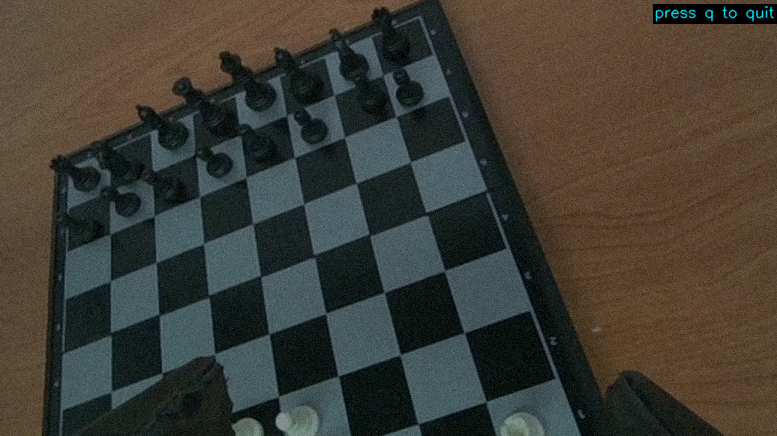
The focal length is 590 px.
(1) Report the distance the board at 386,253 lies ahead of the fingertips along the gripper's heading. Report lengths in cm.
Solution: 17.8
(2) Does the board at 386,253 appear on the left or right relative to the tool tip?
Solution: left
